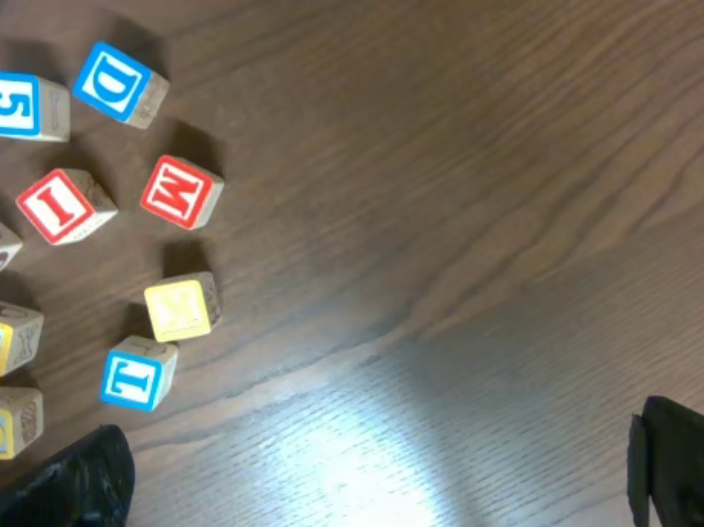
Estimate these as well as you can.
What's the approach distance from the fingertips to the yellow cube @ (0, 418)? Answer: Close to 0.140m.
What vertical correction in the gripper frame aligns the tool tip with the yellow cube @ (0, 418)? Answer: The gripper should go 0.115m down.
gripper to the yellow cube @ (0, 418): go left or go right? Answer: Confirmed: left.
